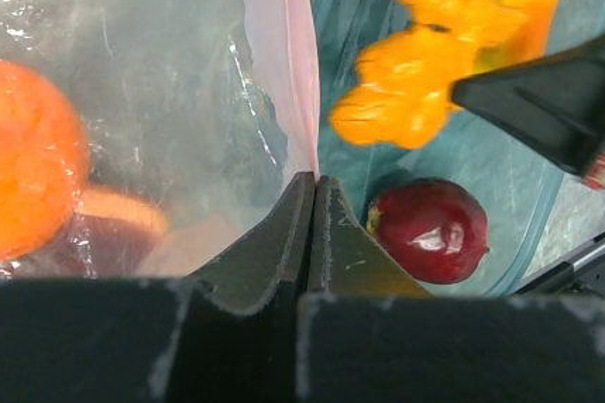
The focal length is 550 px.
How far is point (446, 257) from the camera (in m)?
0.380
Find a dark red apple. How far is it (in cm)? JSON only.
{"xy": [430, 224], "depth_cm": 37.6}
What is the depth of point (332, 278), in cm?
8.0
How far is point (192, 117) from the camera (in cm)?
33.4
